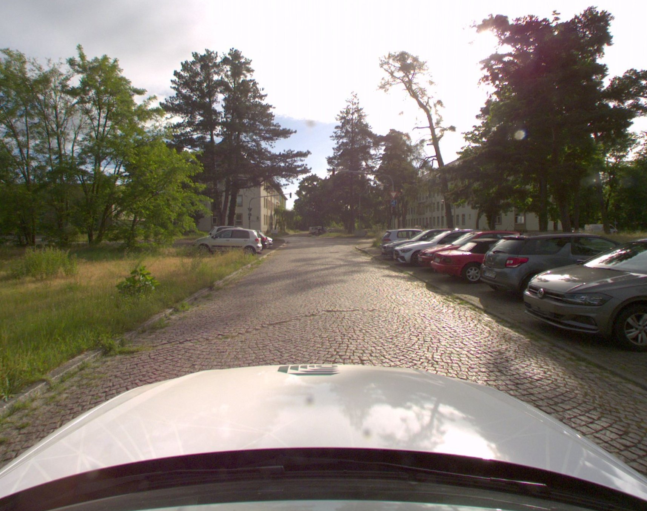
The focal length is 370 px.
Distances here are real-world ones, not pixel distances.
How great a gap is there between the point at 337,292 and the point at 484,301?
3.21 meters

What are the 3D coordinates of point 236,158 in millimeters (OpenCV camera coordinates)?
(-10885, -11881, 43761)

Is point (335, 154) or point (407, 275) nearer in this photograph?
point (407, 275)

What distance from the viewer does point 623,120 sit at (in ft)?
58.5

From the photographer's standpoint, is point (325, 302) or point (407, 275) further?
point (407, 275)

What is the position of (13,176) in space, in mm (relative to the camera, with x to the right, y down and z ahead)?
(-14779, -3702, 16346)

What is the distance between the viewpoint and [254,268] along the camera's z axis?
48.4 ft

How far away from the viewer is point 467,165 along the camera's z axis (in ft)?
69.6

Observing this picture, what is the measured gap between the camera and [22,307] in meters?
6.71

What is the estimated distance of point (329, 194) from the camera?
2499 inches

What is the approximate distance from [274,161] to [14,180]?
26.5 meters

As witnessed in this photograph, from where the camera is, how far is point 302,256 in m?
20.8

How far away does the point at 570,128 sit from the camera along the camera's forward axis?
1912 cm

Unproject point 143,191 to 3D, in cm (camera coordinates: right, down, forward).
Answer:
(-886, -311, 1727)

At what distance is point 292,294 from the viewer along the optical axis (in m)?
8.55

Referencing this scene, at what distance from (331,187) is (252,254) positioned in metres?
45.8

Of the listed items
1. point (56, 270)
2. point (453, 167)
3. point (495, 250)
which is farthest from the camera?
point (453, 167)

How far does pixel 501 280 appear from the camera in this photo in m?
8.29

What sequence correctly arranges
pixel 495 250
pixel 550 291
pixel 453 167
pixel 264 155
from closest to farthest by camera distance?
1. pixel 550 291
2. pixel 495 250
3. pixel 453 167
4. pixel 264 155

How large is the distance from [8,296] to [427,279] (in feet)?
35.6

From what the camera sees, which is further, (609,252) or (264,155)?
(264,155)

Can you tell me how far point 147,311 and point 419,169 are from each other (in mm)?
35255

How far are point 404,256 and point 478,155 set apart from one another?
10154mm
